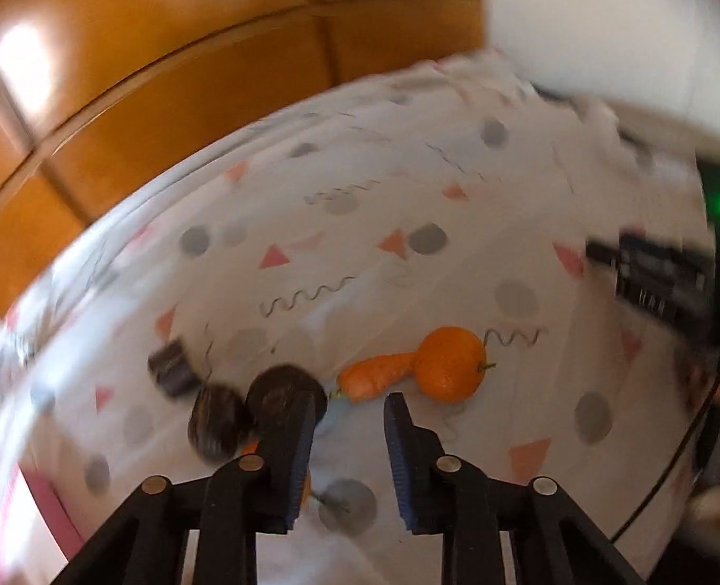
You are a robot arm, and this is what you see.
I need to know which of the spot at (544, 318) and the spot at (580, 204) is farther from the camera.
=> spot at (580, 204)
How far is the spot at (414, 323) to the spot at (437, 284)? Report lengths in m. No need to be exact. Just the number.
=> 0.03
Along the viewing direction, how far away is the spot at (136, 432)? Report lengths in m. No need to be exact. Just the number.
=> 0.17
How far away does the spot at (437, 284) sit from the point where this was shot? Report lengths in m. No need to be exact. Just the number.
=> 0.21
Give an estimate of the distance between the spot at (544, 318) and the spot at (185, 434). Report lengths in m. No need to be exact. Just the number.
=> 0.24
